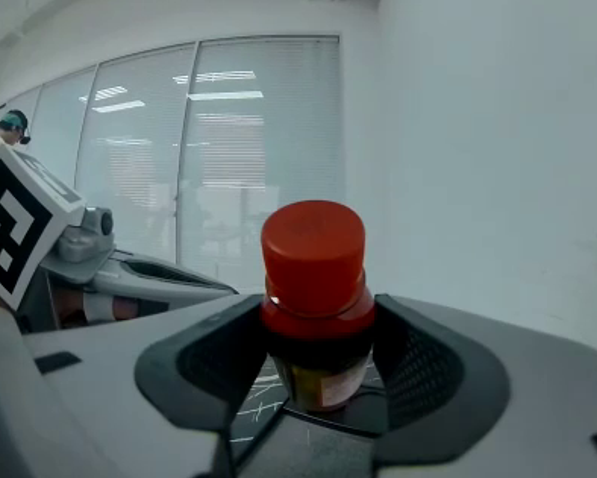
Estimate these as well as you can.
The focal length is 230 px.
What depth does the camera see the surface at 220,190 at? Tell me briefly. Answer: Maybe 1.42 m.
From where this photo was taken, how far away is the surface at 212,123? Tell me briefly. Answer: The depth is 1.36 m.
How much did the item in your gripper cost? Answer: I can't tell its price from the photo.
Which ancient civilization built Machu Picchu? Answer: Machu Picchu was built by the Inca civilization.
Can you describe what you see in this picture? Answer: A black gripper holds a small bottle with a red cap in a white-walled room with large blind-covered windows or glass panels, and a cube with a black-and-white marker is at the left.
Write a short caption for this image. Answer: Gripper holding a red-capped bottle
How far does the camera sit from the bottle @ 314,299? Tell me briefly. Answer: The depth is 0.08 m.
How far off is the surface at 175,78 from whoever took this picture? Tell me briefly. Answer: It's about 1.32 m away.
